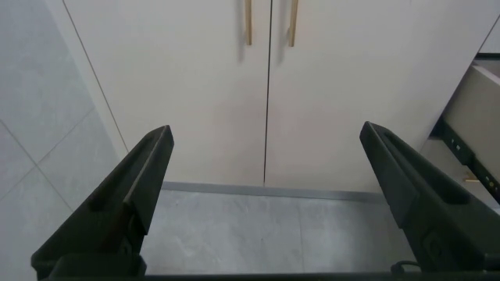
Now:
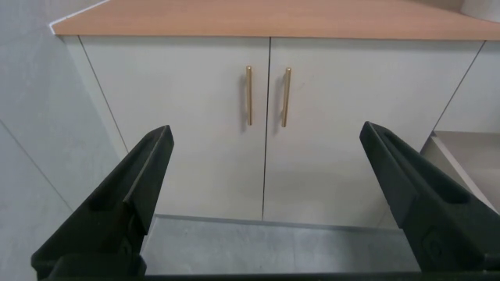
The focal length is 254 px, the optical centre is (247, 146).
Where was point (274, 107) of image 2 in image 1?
[279, 22]
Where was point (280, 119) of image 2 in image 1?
[287, 41]
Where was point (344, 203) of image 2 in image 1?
[360, 160]
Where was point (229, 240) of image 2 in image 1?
[225, 210]
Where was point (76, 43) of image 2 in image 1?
out of view
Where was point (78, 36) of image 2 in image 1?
out of view
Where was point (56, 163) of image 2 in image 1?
[2, 82]
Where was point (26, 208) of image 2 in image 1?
out of view
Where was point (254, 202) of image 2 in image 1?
[254, 161]
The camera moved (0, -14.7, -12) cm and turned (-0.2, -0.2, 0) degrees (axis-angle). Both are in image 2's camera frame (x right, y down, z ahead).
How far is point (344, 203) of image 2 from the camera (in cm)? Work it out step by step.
Match in image 1: (360, 160)
Lens distortion: small
With the camera's turn undone = (360, 160) rotated by (0.2, 0.2, 0) degrees = (361, 159)
Parallax in y = 159 - 203 = -44 px
Pixels from centre = 159 - 146 = 13 px
Depth = (focal length * move down - pixels from centre * move ahead) / parallax = (254 * (-14.7) - 13 * (-12)) / (-44) = (-3733.8 - (-156)) / (-44) = -3577.8 / (-44) = 81.3 cm
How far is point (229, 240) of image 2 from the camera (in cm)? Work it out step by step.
Match in image 1: (225, 210)
Lens distortion: small
With the camera's turn undone = (225, 210) rotated by (0.2, 0.2, 0) degrees = (226, 209)
Parallax in y = 209 - 240 = -31 px
Pixels from centre = 209 - 146 = 63 px
Depth = (focal length * move down - pixels from centre * move ahead) / parallax = (254 * (-14.7) - 63 * (-12)) / (-31) = (-3733.8 - (-756)) / (-31) = -2977.8 / (-31) = 96.1 cm
